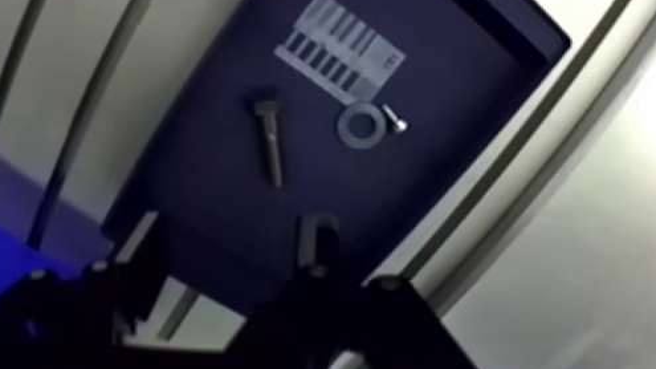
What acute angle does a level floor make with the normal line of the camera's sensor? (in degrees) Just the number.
65
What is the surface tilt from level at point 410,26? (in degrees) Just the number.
2
